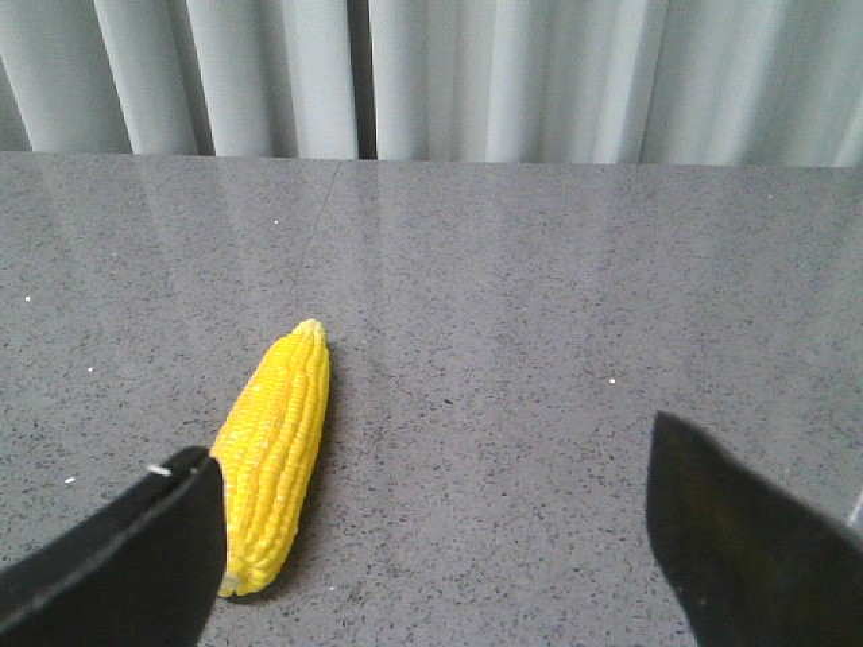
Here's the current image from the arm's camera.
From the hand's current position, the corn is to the left.
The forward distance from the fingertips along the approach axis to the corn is 176 mm.
